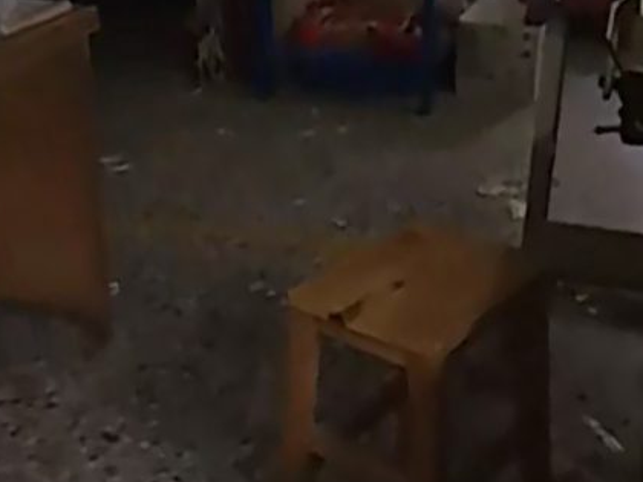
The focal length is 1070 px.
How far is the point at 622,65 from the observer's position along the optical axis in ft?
6.252

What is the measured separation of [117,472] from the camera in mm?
1884

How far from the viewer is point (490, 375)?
5.084ft

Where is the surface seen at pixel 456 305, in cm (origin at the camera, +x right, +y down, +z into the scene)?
(18.6, 8.8, 146.8)

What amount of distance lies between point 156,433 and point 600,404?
840 millimetres

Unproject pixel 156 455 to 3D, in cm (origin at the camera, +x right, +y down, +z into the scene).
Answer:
(-28.9, 37.6, 192.2)

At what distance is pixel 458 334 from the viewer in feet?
4.807

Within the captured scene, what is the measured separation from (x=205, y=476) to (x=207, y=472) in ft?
0.038

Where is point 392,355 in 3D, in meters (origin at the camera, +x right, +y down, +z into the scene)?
(0.095, 0.152, 1.435)

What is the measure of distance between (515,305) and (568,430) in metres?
0.630

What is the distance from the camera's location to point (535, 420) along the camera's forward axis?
161.5 cm

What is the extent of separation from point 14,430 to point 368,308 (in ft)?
2.750

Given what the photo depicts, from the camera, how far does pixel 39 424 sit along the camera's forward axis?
195.9cm

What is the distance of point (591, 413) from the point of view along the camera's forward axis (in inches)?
80.85

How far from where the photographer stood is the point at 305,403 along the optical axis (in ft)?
5.262

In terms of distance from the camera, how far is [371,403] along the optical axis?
1621 mm

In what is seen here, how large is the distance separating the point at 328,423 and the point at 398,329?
0.258m
